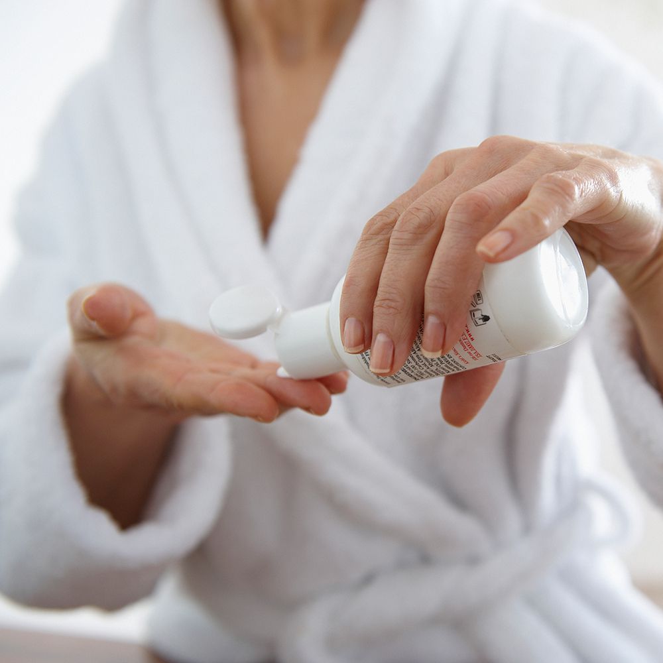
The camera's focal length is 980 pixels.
### The bottle cap at pixel 286,327: how long (m)? A rough figure will do. Digits only.
0.06

### What does the white plastic bottle measure lengthwise (m)? A rough figure will do. Digits only.
0.12

### How wide is the white plastic bottle from the gripper's point of view (m)? A rough figure will do. Digits only.
0.04

